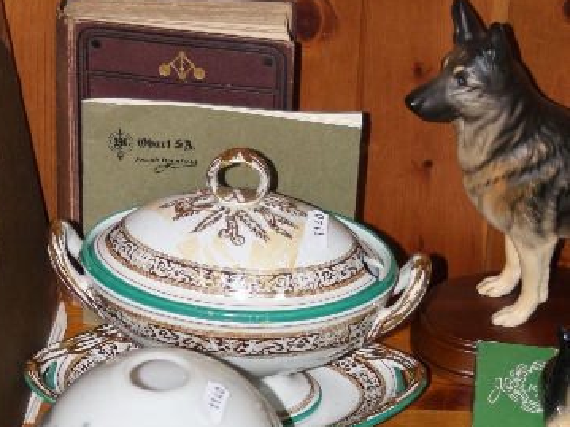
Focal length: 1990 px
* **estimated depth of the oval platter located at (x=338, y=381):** 108.5cm.
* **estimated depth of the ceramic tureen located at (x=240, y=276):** 99.8cm.
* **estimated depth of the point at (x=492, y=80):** 104.6cm.
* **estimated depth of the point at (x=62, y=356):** 109.2cm.
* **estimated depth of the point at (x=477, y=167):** 107.6cm.
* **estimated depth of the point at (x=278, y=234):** 101.0cm.
